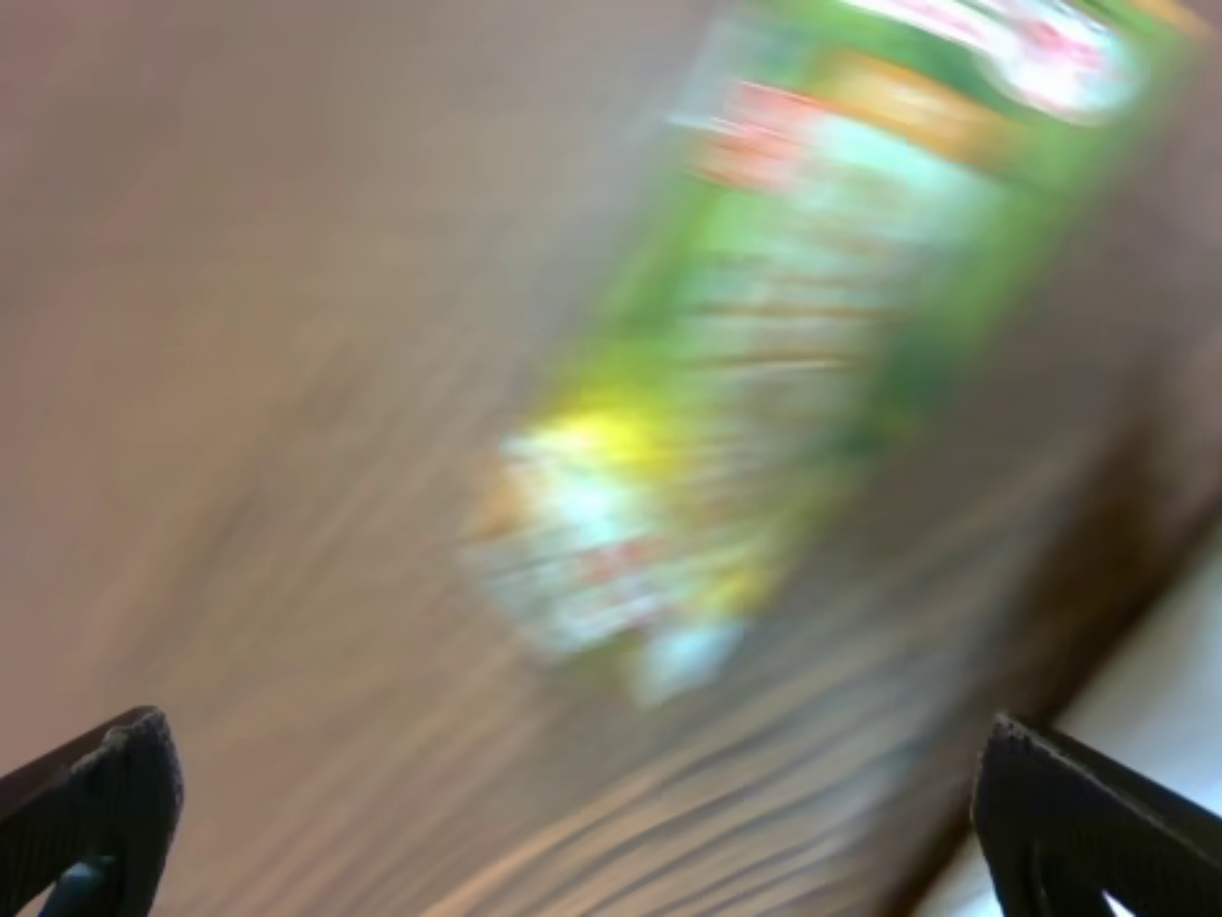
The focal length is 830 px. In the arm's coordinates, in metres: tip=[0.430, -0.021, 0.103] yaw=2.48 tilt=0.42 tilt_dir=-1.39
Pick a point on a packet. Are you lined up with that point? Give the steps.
Packet: pixel (899, 154)
Spot straight below the gripper: (717, 537)
Offset right in the image ≈ 0.035 m
Offset up in the image ≈ 0.085 m
Image right, in the arm's axes = (cos(yaw), sin(yaw)) = (cos(2.48), sin(2.48)) = (-0.789, 0.614)
Image up, in the arm's axes = (-sin(yaw), cos(yaw)) = (-0.614, -0.789)
Move = offset right * image right + offset up * image up = 0.035 * (-0.789, 0.614) + 0.085 * (-0.614, -0.789) = (-0.080, -0.046) m
Target = tip + move = (0.430, -0.021) + (-0.080, -0.046) = (0.350, -0.067) m
Length of the move = sqrt((-0.080)^2 + (-0.046)^2) = 0.092 m
Lined up (within 0.02 m)? 0.092 >= 0.02, so no
